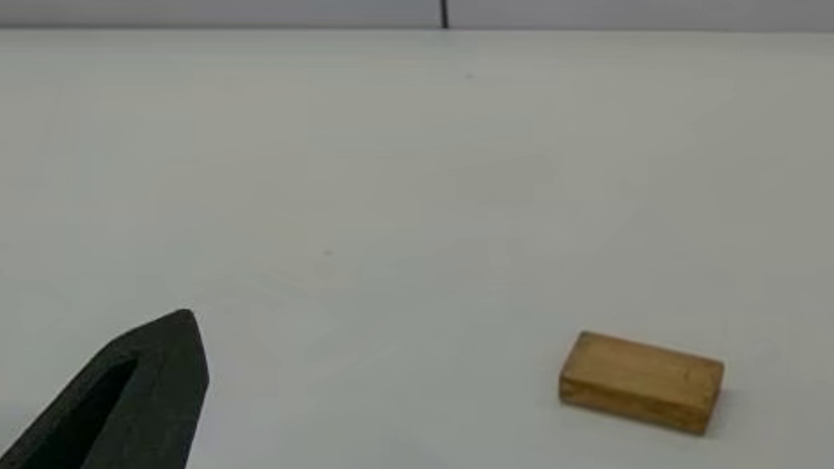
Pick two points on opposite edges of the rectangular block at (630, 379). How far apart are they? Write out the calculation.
True size ≈ 6.0 cm
Opposite edges: (563, 363), (717, 400)
Apparent size = sqrt((717 - 563)^2 + (400 - 363)^2) = 158 px
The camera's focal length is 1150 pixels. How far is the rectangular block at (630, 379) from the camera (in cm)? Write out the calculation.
Depth = focal length * true size / apparent size = 1150 * 6.0 / 158 = 43.7 cm
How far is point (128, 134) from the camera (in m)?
0.61
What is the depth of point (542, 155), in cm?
58.4
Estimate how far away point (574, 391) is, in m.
0.43
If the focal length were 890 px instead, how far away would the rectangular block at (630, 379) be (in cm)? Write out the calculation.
Depth = focal length * true size / apparent size = 890 * 6.0 / 158 = 33.8 cm
